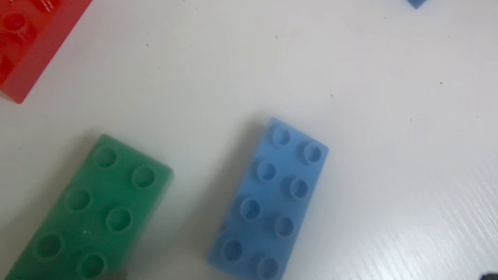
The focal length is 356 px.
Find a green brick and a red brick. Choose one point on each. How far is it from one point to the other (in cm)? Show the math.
Green brick: pixel (81, 224), depth ≈ 12.8 cm
Red brick: pixel (10, 12), depth ≈ 14.0 cm
Gap in the image plane ≈ 8.3 cm
Depth gap = 14.0 − 12.8 = 1.2 cm
Straight-line distance = √(gap in the image plane² + depth gap²) = √(8.3² + 1.2²) = 8.4 cm
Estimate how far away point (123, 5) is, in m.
0.18
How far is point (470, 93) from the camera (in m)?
0.23
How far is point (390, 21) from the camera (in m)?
0.23
